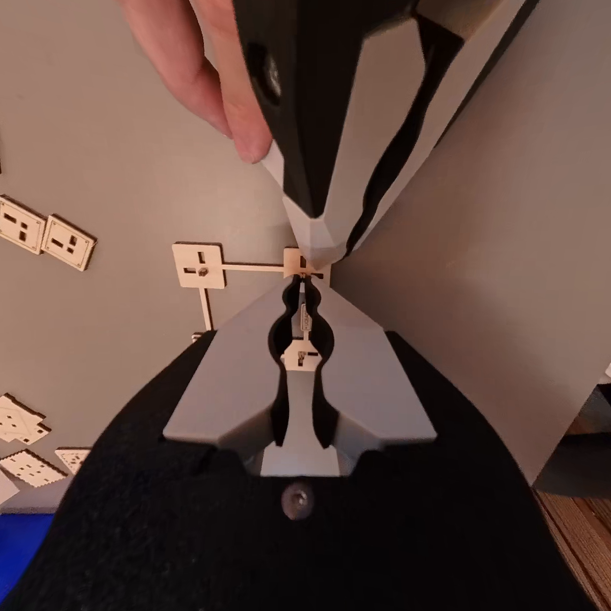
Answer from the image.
(1) Where along the depth axis is pixel (399, 176), counting from the camera?
1: 2 inches 2: 4 inches
Solution: 2
(2) what depth is pixel (215, 89) at
1: 2 inches 2: 3 inches
Solution: 2
(3) Guess how far pixel (458, 170) is from the lens.
1: 3 inches 2: 8 inches 3: 5 inches
Solution: 3
(4) What distance separates pixel (146, 125) from the camera?
1: 2 inches 2: 3 inches 3: 5 inches 4: 8 inches
Solution: 3
(5) Which is nearer in depth, pixel (63, 557) or pixel (183, 199)?
1: pixel (63, 557) 2: pixel (183, 199)
Solution: 1
(6) Tell me the distance between the camera and pixel (177, 171).
1: 1 inch 2: 5 inches 3: 11 inches 4: 2 inches
Solution: 2
(7) How far do you reckon pixel (63, 557) is from pixel (146, 125)?
1: 8 inches 2: 11 inches 3: 6 inches
Solution: 3
